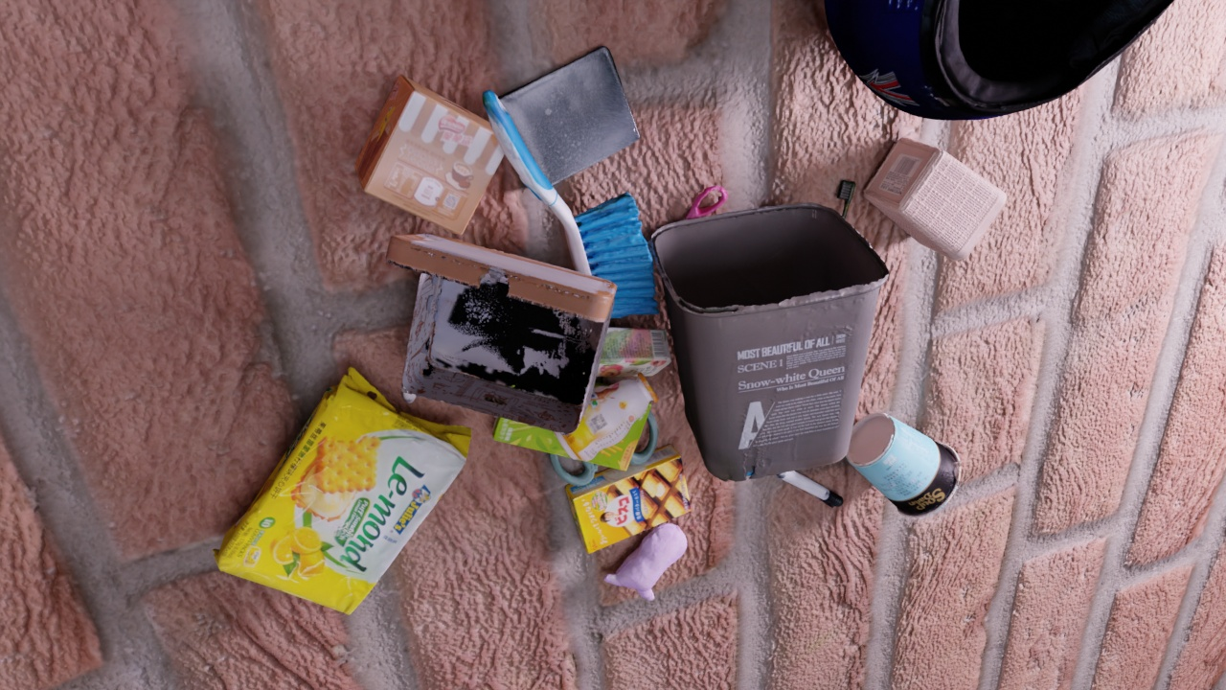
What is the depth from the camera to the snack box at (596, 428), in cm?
94.9
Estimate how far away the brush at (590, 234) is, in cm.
80.8
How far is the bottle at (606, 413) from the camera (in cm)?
90.4
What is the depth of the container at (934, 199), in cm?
97.3
